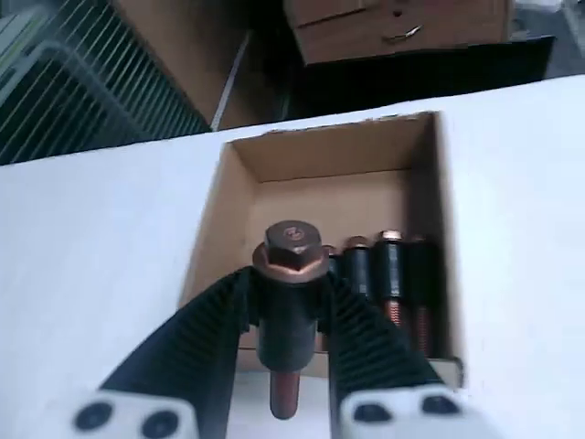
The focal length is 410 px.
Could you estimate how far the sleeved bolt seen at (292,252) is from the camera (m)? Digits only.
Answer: 0.116
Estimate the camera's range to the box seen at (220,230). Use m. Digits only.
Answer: 0.292
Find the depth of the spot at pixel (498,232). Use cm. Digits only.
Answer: 26.4
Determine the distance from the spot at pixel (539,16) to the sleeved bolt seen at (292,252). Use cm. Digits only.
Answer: 168.9
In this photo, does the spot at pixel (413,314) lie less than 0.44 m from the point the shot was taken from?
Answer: yes
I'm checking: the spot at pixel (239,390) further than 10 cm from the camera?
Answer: yes
